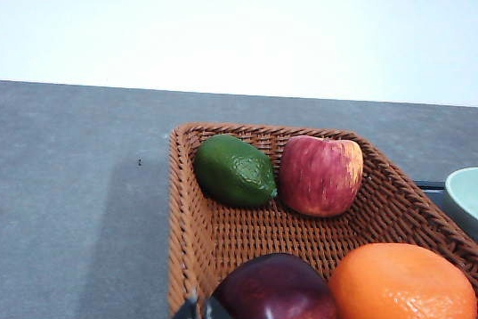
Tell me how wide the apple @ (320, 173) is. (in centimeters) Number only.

6.7

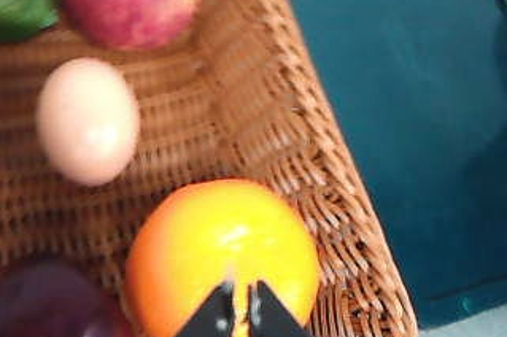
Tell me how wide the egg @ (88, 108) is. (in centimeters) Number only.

4.3

